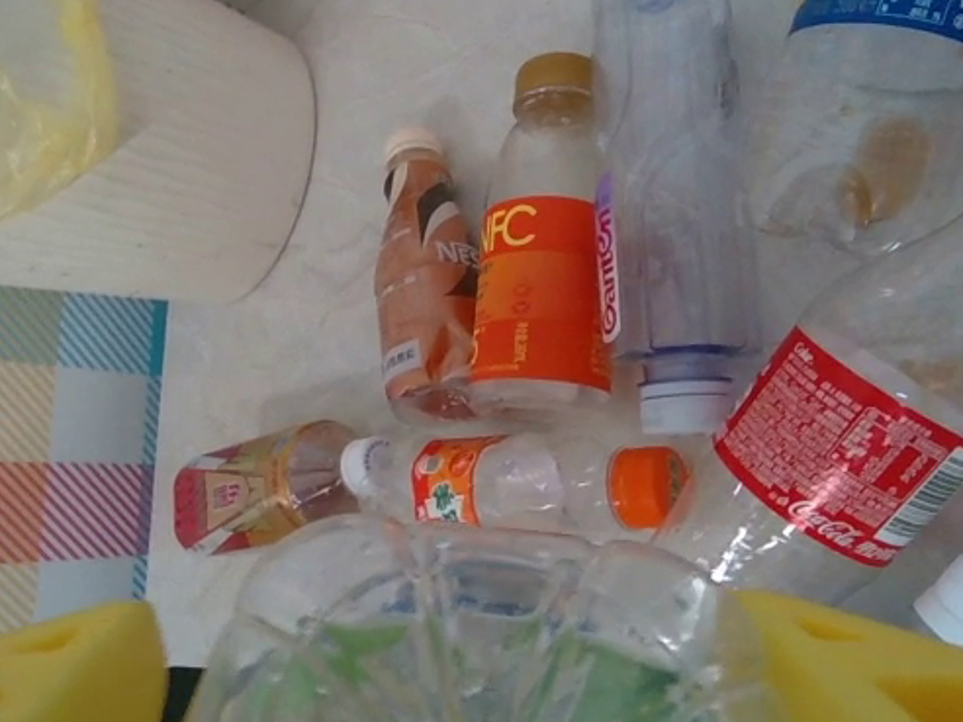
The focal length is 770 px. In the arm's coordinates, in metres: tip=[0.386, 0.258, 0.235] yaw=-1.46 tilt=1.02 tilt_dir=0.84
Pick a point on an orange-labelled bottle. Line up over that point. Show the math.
Orange-labelled bottle: at (541, 276)
Where the gripper would land: (952, 567)
Error right in the picture ≈ -0.110 m
Error up in the picture ≈ 0.110 m
Picture right, in the arm's axes = (cos(yaw), sin(yaw)) = (cos(-1.46), sin(-1.46)) = (0.111, -0.994)
Picture up, in the arm's axes = (-sin(yaw), cos(yaw)) = (0.994, 0.111)
Move = error right * picture right + error up * picture up = -0.110 * (0.111, -0.994) + 0.110 * (0.994, 0.111) = (0.097, 0.122) m
New position = tip + move = (0.386, 0.258) + (0.097, 0.122) = (0.483, 0.380) m
Distance to move = sqrt(0.097^2 + 0.122^2) = 0.156 m
Lined up before the move (within 0.02 m)? 0.156 >= 0.02, so no
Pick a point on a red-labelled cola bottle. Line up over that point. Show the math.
Red-labelled cola bottle: at (850, 451)
Where the gripper would land: (952, 567)
Error right in the picture ≈ -0.004 m
Error up in the picture ≈ 0.033 m
Picture right, in the arm's axes = (cos(yaw), sin(yaw)) = (cos(-1.46), sin(-1.46)) = (0.111, -0.994)
Picture up, in the arm's axes = (-sin(yaw), cos(yaw)) = (0.994, 0.111)
Move = error right * picture right + error up * picture up = -0.004 * (0.111, -0.994) + 0.033 * (0.994, 0.111) = (0.032, 0.008) m
New position = tip + move = (0.386, 0.258) + (0.032, 0.008) = (0.418, 0.266) m
Distance to move = sqrt(0.032^2 + 0.008^2) = 0.033 m
Lined up before the move (within 0.02 m)? 0.033 >= 0.02, so no
